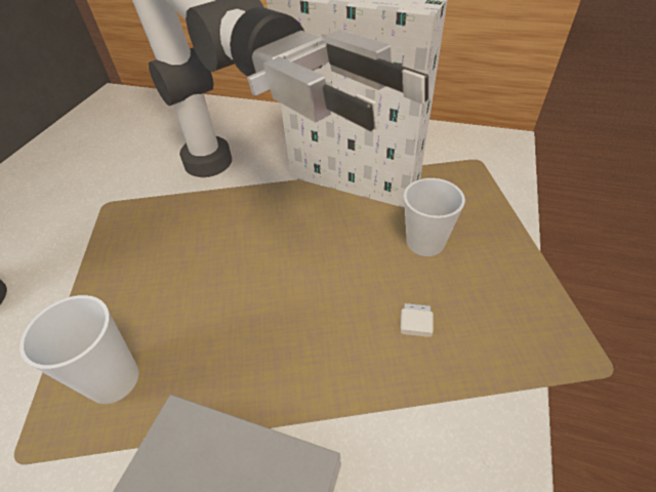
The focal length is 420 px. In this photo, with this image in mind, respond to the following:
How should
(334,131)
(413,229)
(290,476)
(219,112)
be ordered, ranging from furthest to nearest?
(219,112), (334,131), (413,229), (290,476)

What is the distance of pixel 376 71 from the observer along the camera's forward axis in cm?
32.5

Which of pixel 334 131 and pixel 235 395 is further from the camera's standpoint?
pixel 334 131

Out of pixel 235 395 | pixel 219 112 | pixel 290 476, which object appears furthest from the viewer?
pixel 219 112

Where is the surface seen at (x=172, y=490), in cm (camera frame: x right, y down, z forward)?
(-13.3, 21.0, 35.8)

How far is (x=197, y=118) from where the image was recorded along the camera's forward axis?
0.654m

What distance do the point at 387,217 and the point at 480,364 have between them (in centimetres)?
25.2

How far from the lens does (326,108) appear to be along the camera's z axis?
315mm

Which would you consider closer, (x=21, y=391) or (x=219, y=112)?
(x=21, y=391)

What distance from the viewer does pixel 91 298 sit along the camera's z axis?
41.6 centimetres

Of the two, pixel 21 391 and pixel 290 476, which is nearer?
pixel 290 476

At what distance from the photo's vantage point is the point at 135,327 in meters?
0.518

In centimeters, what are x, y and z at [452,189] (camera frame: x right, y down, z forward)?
(16.3, -7.4, 54.6)

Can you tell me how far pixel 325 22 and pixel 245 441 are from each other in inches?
18.22

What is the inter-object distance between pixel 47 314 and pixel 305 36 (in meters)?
0.363

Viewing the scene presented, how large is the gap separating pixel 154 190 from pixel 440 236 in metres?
0.473

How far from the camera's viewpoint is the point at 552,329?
0.491m

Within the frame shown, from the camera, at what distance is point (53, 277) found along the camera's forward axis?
0.581 m

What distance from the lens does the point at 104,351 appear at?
0.395 m

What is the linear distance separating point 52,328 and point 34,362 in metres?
0.047

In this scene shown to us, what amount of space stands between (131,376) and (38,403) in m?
0.108

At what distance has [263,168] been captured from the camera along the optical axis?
72.8cm

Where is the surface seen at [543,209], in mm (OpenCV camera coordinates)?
(821, -138, 1587)
